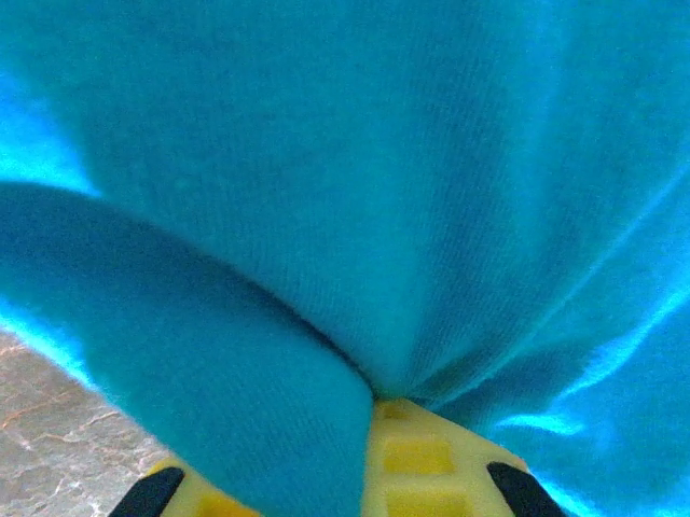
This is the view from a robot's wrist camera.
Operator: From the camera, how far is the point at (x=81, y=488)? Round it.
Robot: 4 inches.
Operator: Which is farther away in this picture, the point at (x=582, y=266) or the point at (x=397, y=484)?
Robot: The point at (x=582, y=266).
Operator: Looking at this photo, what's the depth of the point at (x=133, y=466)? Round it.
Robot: 4 inches.
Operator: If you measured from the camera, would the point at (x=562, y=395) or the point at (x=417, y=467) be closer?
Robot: The point at (x=417, y=467).
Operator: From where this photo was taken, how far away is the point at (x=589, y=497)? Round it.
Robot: 4 inches.
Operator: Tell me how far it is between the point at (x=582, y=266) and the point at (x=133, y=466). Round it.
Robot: 4 inches.
